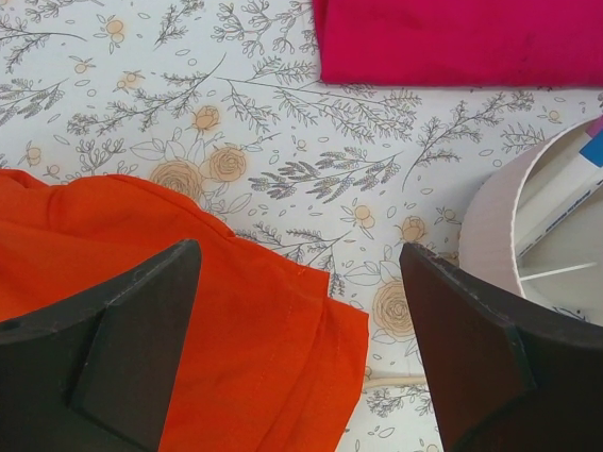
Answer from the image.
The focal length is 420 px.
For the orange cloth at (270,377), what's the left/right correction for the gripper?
17 mm to the left

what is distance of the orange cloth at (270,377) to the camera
236 mm

